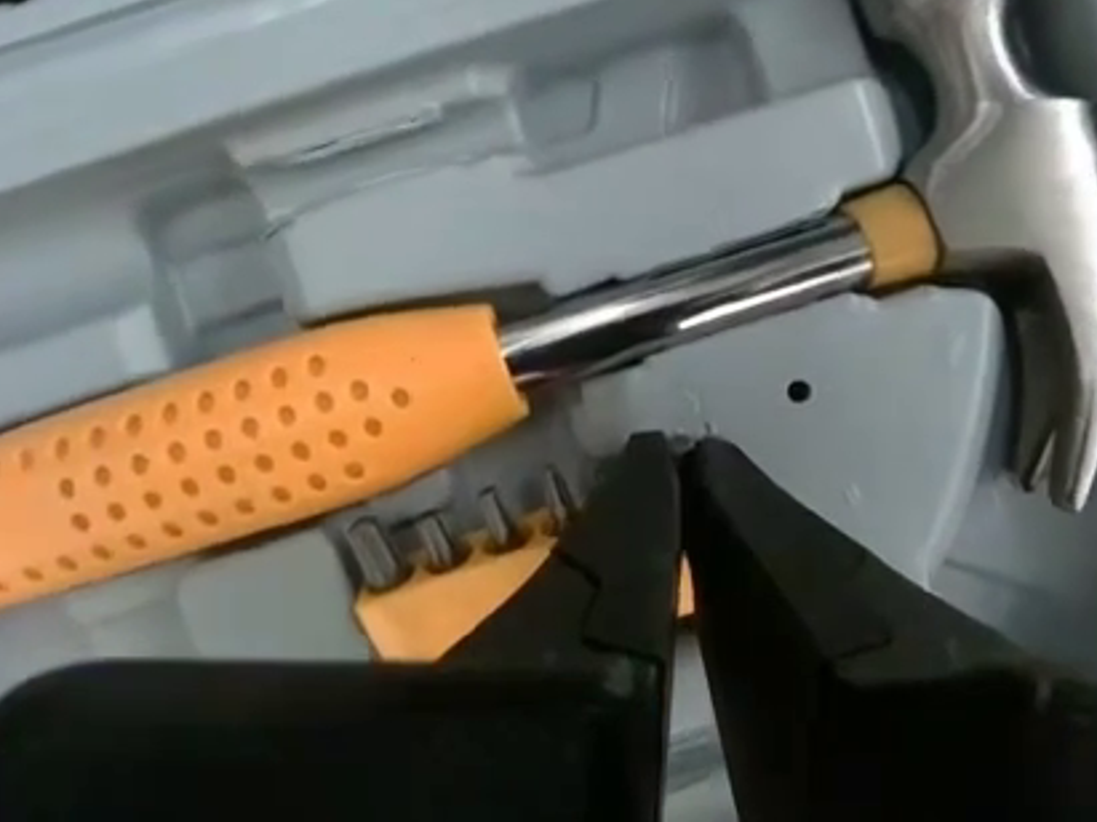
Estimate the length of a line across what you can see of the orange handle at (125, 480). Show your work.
Physical span ≈ 2.3 cm
Opposite edges: (99, 400), (153, 562)
Span in the image = sqrt((153 - 99)^2 + (562 - 400)^2) = 171 px
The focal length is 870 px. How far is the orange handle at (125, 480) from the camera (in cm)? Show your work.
Distance from the camera = focal length * physical span / span in the image = 870 * 2.3 / 171 = 11.7 cm
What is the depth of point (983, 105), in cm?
11.8
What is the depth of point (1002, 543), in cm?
13.2
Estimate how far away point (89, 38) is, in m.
0.11
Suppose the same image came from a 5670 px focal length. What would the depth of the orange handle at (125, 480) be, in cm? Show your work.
Distance from the camera = focal length * physical span / span in the image = 5670 * 2.3 / 171 = 76.3 cm
